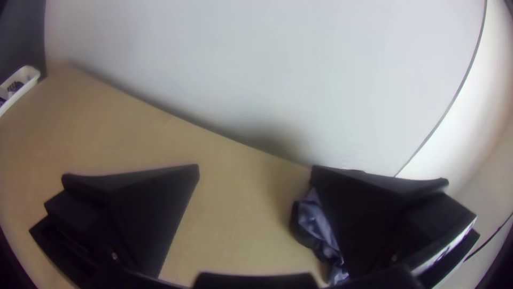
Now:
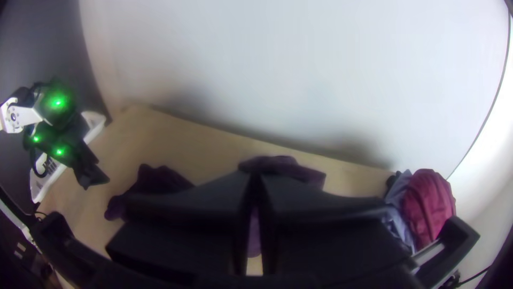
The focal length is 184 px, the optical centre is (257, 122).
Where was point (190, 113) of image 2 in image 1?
[121, 82]
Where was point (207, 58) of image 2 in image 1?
[149, 24]
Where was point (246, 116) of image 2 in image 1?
[173, 92]
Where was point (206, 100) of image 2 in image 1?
[137, 70]
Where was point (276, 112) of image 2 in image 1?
[202, 91]
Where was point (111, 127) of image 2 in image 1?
[42, 85]
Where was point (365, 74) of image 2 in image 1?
[303, 66]
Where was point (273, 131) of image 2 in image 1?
[197, 112]
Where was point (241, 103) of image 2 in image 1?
[170, 77]
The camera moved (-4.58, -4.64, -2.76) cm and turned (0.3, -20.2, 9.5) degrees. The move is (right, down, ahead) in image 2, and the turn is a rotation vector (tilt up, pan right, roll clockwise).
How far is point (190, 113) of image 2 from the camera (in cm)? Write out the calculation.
In image 1: (121, 82)
Lens distortion: too large to triangulate
Estimated depth ≈ 78.8 cm
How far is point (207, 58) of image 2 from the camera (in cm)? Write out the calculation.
In image 1: (149, 24)
Lens distortion: too large to triangulate
Estimated depth ≈ 58.3 cm
